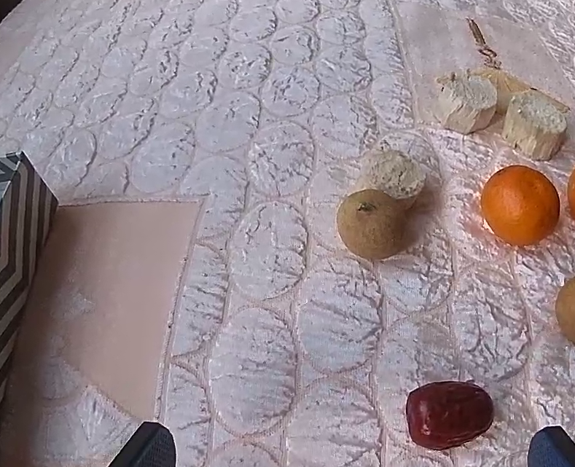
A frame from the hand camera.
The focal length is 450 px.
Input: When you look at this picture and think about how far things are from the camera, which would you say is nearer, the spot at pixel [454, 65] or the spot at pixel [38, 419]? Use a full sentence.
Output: Between the spot at pixel [454, 65] and the spot at pixel [38, 419], the one closer to the camera is the spot at pixel [38, 419].
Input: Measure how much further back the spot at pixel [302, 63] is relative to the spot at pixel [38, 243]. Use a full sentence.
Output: The depth offset of the spot at pixel [302, 63] relative to the spot at pixel [38, 243] is 6.4 centimetres.
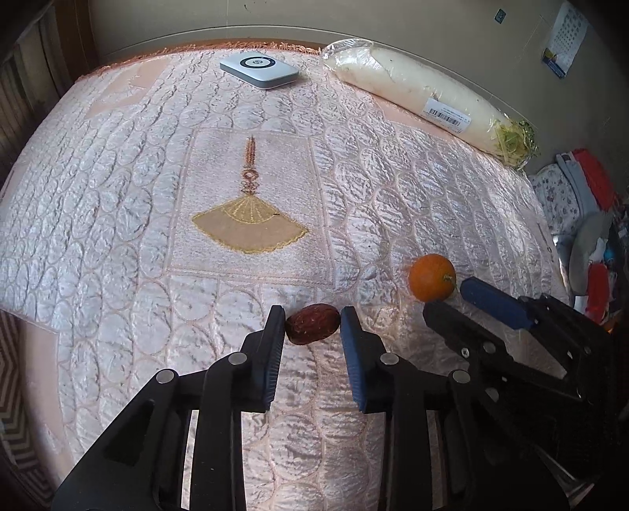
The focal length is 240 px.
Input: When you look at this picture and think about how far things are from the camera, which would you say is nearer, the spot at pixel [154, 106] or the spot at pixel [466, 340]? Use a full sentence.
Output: Between the spot at pixel [154, 106] and the spot at pixel [466, 340], the one closer to the camera is the spot at pixel [466, 340].
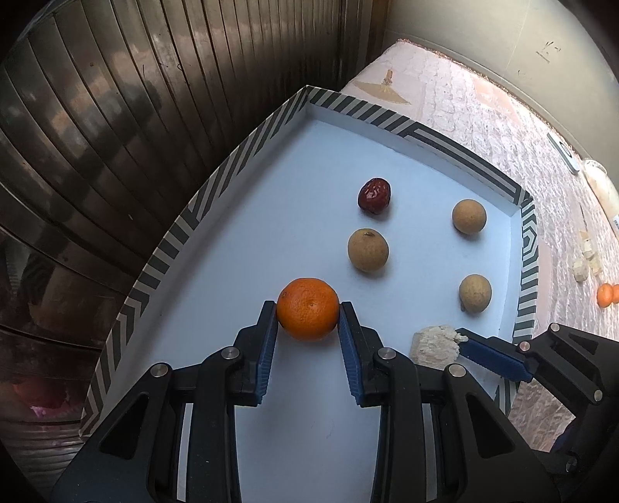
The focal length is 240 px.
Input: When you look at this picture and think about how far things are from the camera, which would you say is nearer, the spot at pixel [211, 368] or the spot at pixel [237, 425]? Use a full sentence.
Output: Between the spot at pixel [211, 368] and the spot at pixel [237, 425], the one closer to the camera is the spot at pixel [211, 368].
